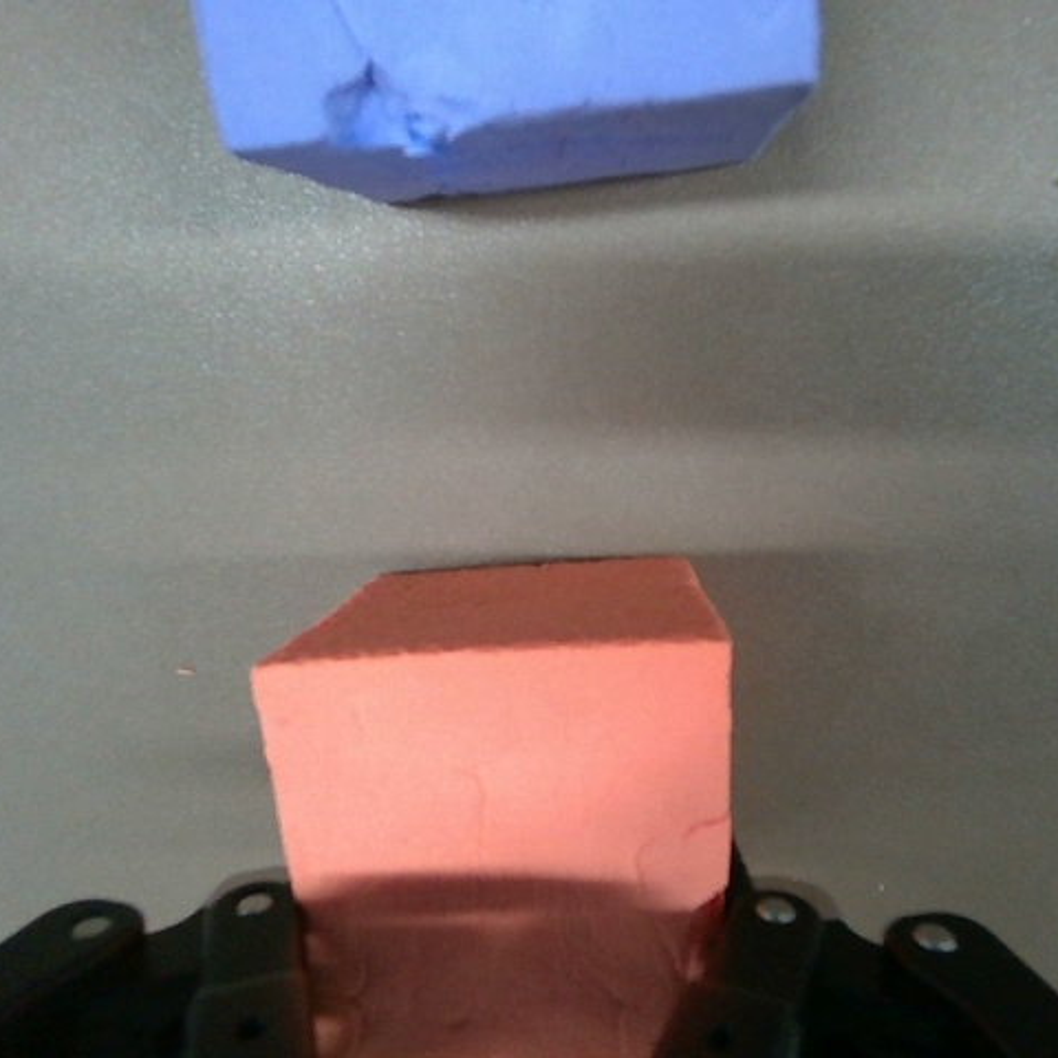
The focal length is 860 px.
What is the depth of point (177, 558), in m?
0.164
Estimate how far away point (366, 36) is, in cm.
8.4
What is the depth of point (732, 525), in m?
0.156
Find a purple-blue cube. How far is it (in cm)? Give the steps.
Pixel: (508, 91)
Endpoints: (212, 101), (803, 101)
Size in pixels = 803 - 212 = 591 px
Physical size ≈ 6.2 cm
Distance = focal length * physical size / size in pixels = 860 * 6.2 / 591 = 9.0 cm
